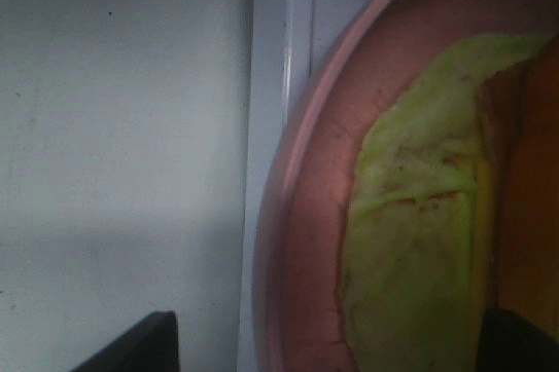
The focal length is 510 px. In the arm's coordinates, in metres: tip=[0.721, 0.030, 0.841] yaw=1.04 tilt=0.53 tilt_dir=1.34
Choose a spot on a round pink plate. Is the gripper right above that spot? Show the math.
Round pink plate: at (310, 328)
Going straight down, the gripper lands at: (207, 249)
Gap right in the image ≈ 0.011 m
Gap up in the image ≈ -0.010 m
Image right, in the arm's axes = (cos(yaw), sin(yaw)) = (cos(1.04), sin(1.04)) = (0.506, 0.862)
Image up, in the arm's axes = (-sin(yaw), cos(yaw)) = (-0.862, 0.506)
Move = gap right × image right + gap up × image up = 0.011 × (0.506, 0.862) + (-0.010) × (-0.862, 0.506) = (0.014, 0.004) m
New position = tip + move = (0.721, 0.030) + (0.014, 0.004) = (0.735, 0.034) m
Length of the move = √(0.014² + 0.004²) = 0.015 m
Lined up (within 0.02 m)? 0.015 < 0.02, so yes
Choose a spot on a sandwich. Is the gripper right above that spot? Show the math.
Sandwich: at (432, 235)
Going straight down, the gripper lands at: (207, 249)
Gap right in the image ≈ 0.051 m
Gap up in the image ≈ 0.015 m
Image right, in the arm's axes = (cos(yaw), sin(yaw)) = (cos(1.04), sin(1.04)) = (0.506, 0.862)
Image up, in the arm's axes = (-sin(yaw), cos(yaw)) = (-0.862, 0.506)
Move = gap right × image right + gap up × image up = 0.051 × (0.506, 0.862) + 0.015 × (-0.862, 0.506) = (0.013, 0.052) m
New position = tip + move = (0.721, 0.030) + (0.013, 0.052) = (0.734, 0.082) m
Length of the move = √(0.013² + 0.052²) = 0.054 m
Lined up (within 0.02 m)? 0.054 ≥ 0.02, so no
